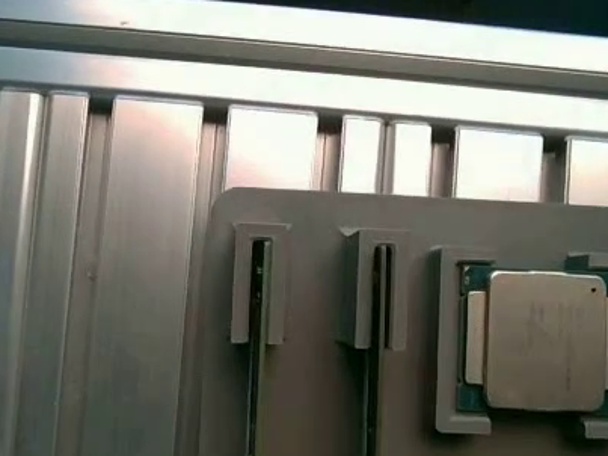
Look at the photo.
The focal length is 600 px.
What distance separates the square silver processor from the camera? Answer: 18.3 cm
From this photo, how wide is the square silver processor? Answer: 3.8 cm
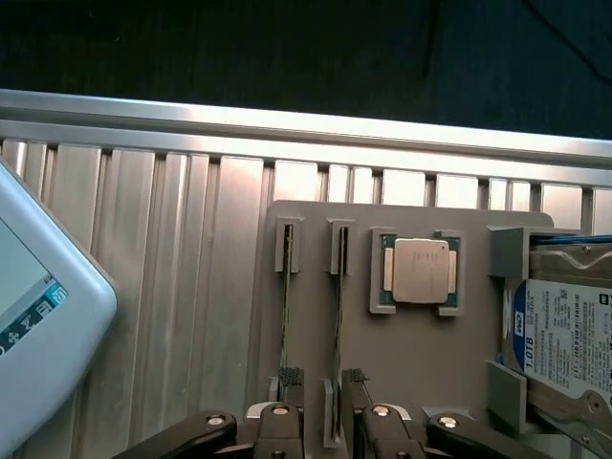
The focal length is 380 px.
What distance separates the square silver processor from the camera? Answer: 25.4 cm
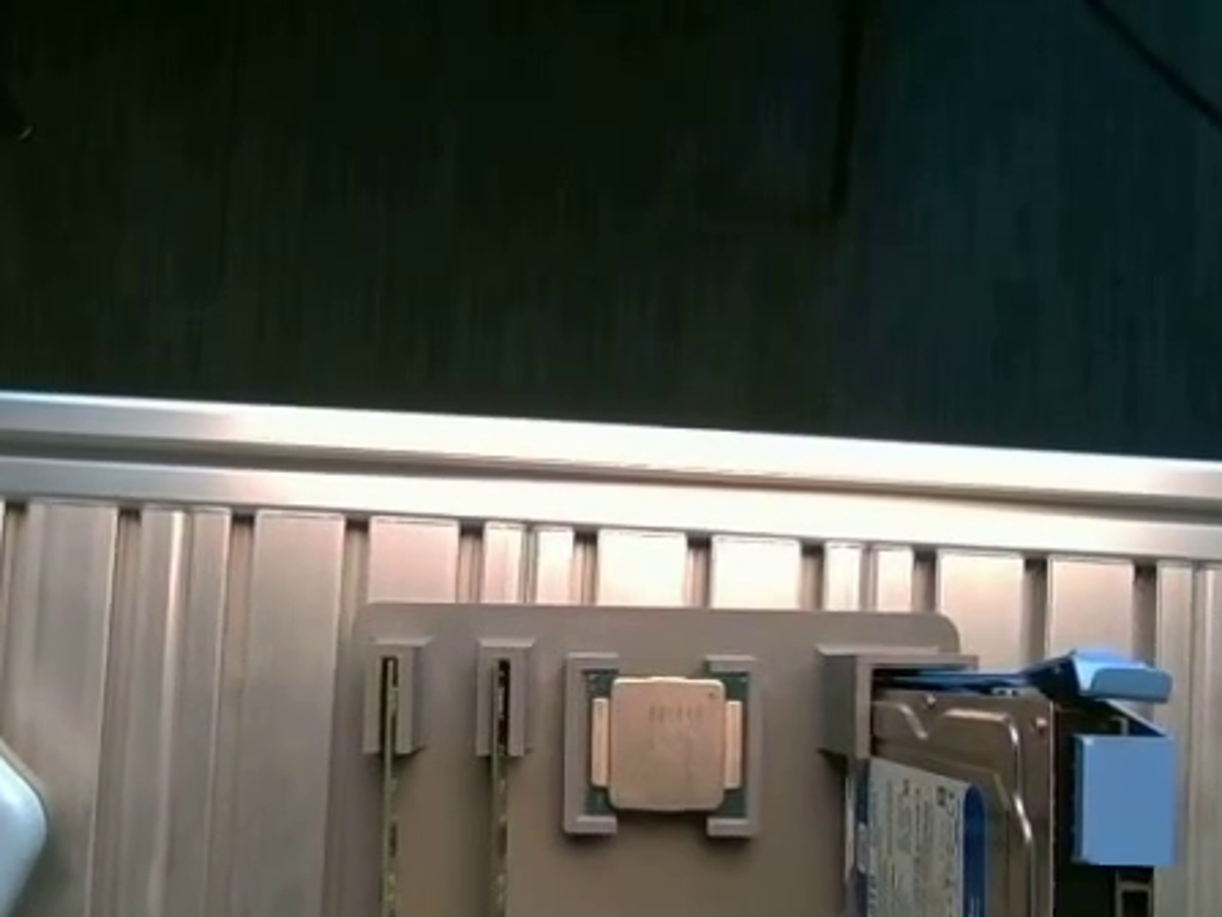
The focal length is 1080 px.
What distance separates the square silver processor seen at (669,719) from the camera? Answer: 35.3 cm
